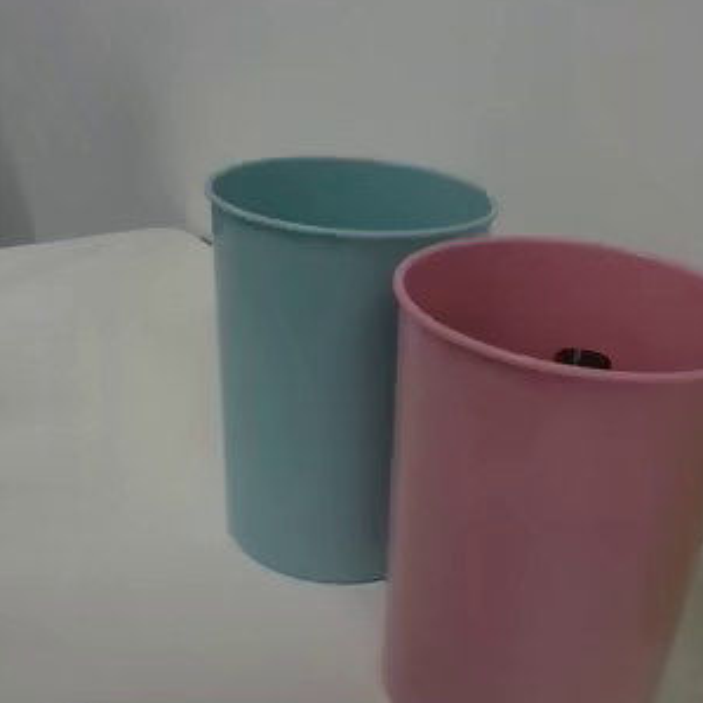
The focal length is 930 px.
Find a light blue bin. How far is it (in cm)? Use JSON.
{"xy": [306, 304], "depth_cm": 47.1}
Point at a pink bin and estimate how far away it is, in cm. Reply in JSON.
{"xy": [541, 560], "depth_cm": 38.2}
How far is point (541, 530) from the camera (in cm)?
37.4
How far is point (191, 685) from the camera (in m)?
0.48
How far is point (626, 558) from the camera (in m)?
0.38
